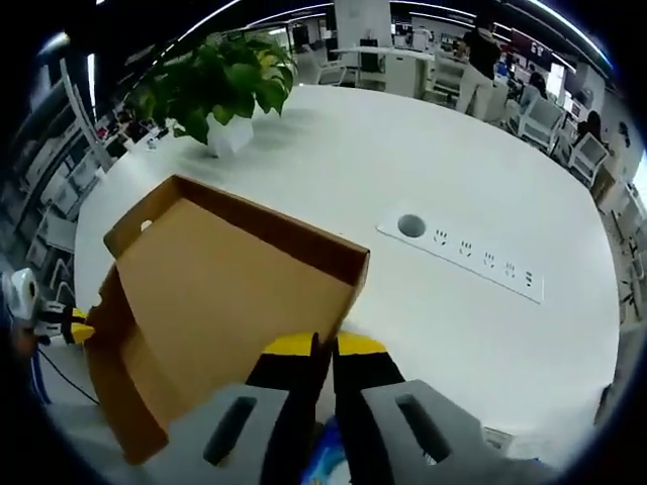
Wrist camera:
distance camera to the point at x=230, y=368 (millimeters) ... 124
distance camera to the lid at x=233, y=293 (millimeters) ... 162
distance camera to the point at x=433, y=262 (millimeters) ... 247
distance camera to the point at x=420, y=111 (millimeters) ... 516
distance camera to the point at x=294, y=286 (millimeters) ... 162
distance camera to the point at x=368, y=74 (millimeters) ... 3061
